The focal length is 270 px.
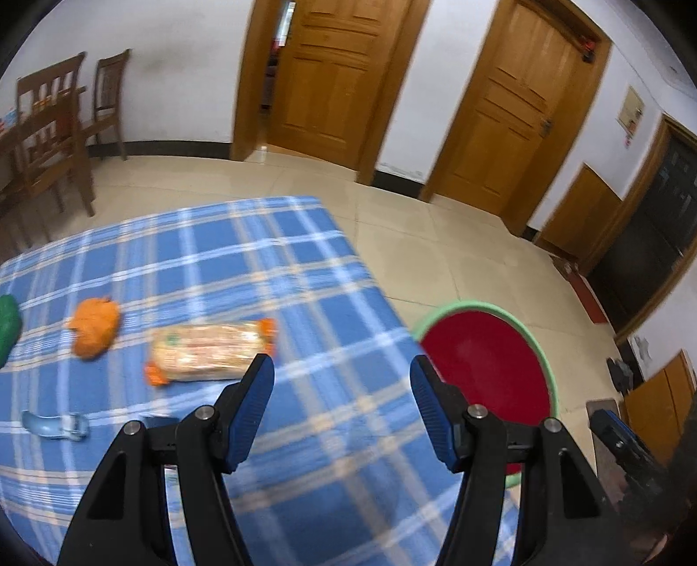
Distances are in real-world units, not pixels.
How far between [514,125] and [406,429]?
2182mm

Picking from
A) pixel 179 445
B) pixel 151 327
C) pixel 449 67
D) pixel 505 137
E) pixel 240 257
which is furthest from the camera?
pixel 505 137

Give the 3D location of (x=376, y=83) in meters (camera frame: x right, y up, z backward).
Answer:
(0.183, 1.286, -1.394)

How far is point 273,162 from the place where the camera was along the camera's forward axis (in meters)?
1.684

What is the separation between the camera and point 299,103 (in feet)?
5.341

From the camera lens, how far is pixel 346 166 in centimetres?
186.4

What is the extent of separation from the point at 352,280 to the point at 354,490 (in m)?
0.201

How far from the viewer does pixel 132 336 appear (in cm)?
17.6

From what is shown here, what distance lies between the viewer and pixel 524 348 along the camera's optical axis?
0.331 m

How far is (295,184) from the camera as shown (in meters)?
1.537

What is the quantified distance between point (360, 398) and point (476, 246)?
163.2 centimetres

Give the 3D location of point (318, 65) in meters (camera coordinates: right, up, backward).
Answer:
(-0.197, 1.494, -1.402)

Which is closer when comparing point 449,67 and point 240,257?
point 240,257

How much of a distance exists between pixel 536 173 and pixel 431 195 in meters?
0.946

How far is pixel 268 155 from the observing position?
5.795 feet

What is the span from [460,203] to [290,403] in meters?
2.166

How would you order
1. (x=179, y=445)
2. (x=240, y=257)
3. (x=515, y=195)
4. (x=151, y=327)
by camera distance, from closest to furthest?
(x=179, y=445) < (x=151, y=327) < (x=240, y=257) < (x=515, y=195)

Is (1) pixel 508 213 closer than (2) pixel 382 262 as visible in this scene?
No

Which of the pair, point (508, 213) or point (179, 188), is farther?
point (508, 213)

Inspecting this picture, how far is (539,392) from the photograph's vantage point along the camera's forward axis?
0.963ft

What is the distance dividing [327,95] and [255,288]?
1.845 m

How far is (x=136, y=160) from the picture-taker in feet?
4.701

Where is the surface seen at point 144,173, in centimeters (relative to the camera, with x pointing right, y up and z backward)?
(-136.3, 74.3, -132.0)
